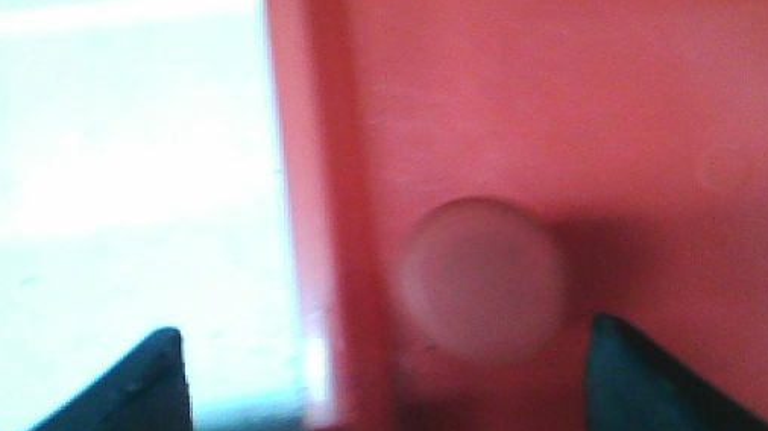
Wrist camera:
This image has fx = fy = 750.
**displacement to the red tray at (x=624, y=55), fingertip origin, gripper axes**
8cm right, 2cm up and 15cm forward

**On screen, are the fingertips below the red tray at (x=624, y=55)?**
yes

